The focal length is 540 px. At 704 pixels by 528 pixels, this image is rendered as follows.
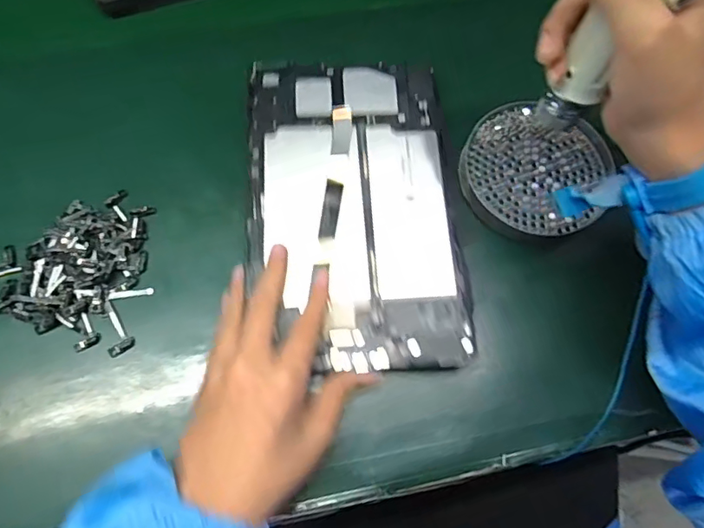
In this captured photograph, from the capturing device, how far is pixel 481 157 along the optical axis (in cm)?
42.4

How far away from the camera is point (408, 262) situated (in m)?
0.38

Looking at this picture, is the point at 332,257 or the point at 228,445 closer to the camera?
the point at 228,445

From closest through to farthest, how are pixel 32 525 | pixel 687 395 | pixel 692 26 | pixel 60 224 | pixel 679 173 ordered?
pixel 692 26, pixel 679 173, pixel 687 395, pixel 32 525, pixel 60 224

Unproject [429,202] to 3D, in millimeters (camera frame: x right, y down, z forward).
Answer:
(57, -46, 394)

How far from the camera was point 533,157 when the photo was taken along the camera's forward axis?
1.401ft

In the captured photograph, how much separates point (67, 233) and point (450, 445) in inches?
12.20

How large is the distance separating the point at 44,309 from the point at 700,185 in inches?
16.33

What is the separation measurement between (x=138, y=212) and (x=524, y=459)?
32.9 centimetres

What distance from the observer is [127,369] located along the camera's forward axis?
0.37 meters

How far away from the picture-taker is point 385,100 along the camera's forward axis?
41.9 cm

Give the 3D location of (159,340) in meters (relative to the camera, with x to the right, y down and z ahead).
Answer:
(-0.136, 0.054, 0.379)

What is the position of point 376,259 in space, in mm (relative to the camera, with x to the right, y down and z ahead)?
(17, -3, 380)

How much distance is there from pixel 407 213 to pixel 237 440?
19.4cm

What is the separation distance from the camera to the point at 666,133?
0.28 metres

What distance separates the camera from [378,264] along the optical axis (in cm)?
37.8

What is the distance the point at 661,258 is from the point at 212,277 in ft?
0.95

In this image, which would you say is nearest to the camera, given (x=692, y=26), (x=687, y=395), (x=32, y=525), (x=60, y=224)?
(x=692, y=26)

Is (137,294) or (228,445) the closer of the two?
(228,445)

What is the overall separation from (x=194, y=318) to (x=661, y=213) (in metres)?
0.31

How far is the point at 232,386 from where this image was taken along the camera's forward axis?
0.31 meters

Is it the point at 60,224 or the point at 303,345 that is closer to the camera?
the point at 303,345

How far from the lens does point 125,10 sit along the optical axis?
45.7 cm
